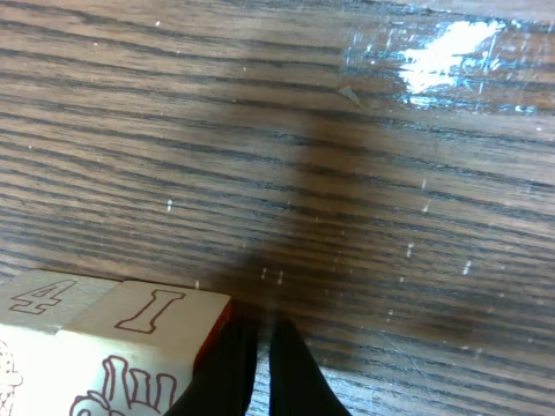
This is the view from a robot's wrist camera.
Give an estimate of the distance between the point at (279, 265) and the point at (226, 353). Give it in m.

Close to 0.026 meters.

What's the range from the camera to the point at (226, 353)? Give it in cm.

Depth: 7.5 centimeters.

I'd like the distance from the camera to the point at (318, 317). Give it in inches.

Close to 3.7 inches.

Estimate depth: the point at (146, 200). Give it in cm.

The point at (146, 200) sits about 9.5 centimeters away.

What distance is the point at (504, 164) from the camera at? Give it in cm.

It's 8.2 centimeters away.

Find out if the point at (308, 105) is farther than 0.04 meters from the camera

Yes.

